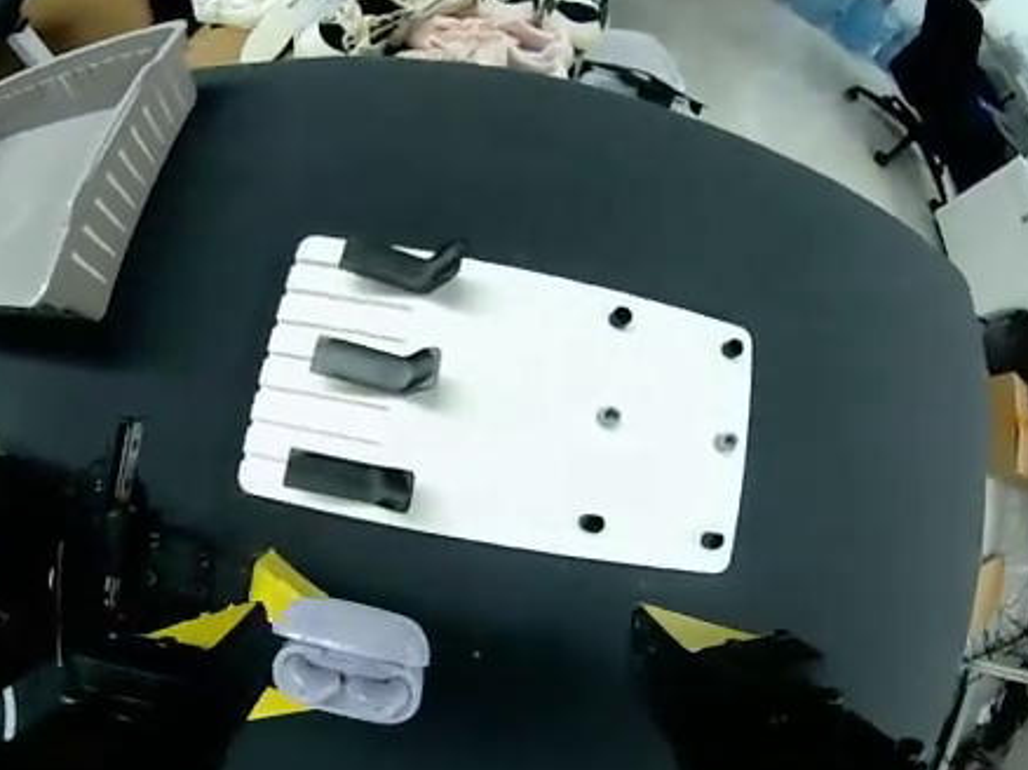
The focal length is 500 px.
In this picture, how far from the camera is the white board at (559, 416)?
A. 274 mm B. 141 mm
A. 274 mm

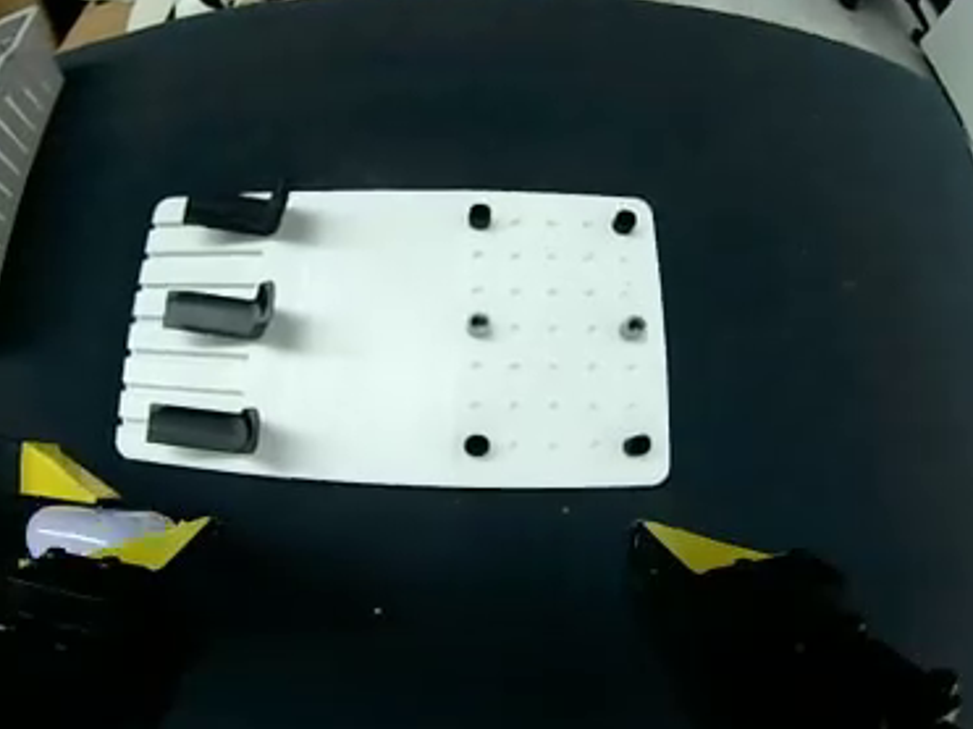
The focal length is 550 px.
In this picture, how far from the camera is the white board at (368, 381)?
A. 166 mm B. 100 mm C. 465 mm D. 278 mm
D. 278 mm

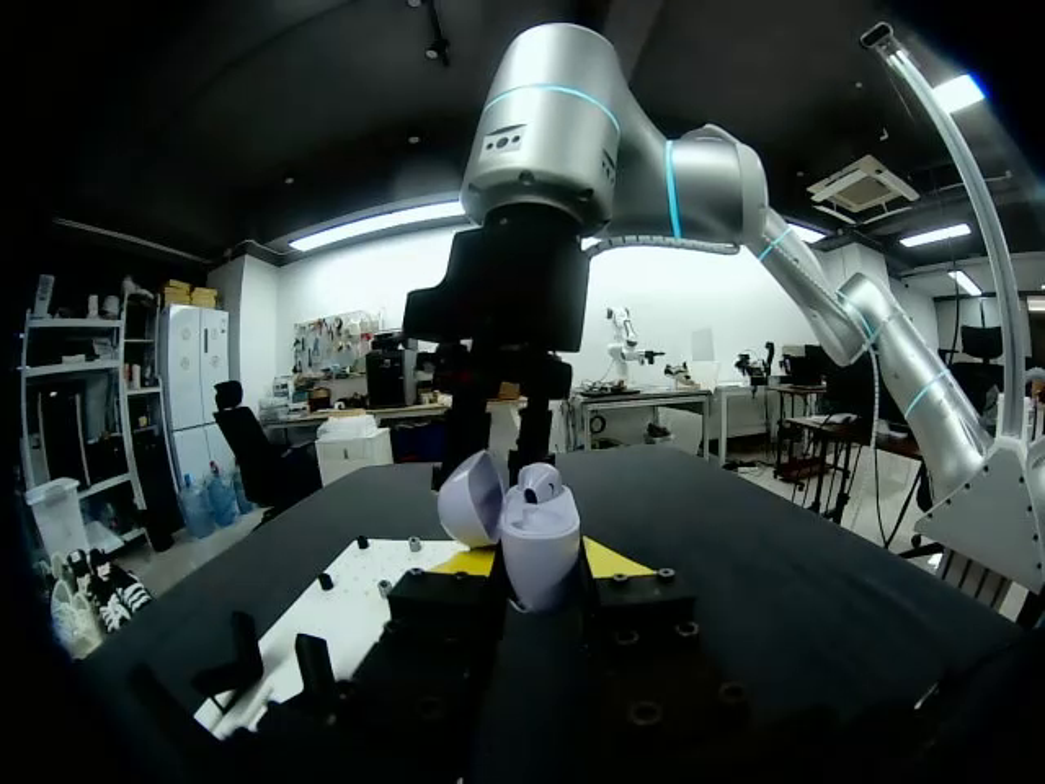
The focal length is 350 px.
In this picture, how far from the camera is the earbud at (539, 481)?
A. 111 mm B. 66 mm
A. 111 mm

